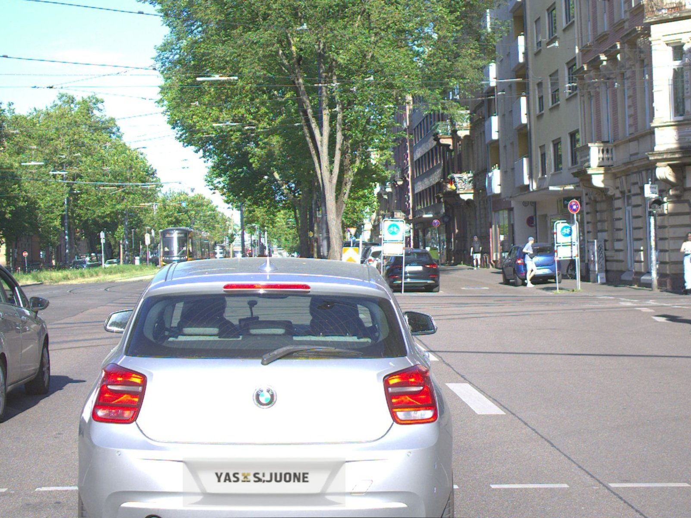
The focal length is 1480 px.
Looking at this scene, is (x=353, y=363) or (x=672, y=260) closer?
(x=353, y=363)

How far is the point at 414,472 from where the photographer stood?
20.2 ft

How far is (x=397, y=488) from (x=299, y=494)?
405 mm

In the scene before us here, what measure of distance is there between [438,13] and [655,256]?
44.9 ft

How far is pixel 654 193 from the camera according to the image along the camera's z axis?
42829 millimetres

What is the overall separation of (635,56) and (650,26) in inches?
143

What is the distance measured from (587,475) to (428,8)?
4587 centimetres

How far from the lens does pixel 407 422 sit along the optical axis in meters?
6.30

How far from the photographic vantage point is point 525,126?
72703 millimetres

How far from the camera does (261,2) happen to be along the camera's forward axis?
54.8 meters

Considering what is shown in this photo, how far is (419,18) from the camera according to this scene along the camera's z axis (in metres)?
55.3

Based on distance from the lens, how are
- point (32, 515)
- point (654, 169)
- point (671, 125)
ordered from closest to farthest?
1. point (32, 515)
2. point (671, 125)
3. point (654, 169)

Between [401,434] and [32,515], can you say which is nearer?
[401,434]

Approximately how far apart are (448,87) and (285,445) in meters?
51.8

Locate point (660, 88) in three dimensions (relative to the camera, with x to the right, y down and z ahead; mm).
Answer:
(9696, -5212, 45654)

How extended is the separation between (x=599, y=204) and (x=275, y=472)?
49787 millimetres

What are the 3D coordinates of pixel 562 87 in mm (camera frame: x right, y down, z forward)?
(9174, -7205, 62600)

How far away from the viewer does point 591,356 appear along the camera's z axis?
19.8 meters

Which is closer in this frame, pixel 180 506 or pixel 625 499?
pixel 180 506

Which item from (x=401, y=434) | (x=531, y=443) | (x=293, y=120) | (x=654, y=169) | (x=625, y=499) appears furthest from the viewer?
(x=293, y=120)

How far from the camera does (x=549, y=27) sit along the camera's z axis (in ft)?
216

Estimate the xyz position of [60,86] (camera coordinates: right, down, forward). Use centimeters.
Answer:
(-666, -400, 3454)

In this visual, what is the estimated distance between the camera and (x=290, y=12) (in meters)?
53.2
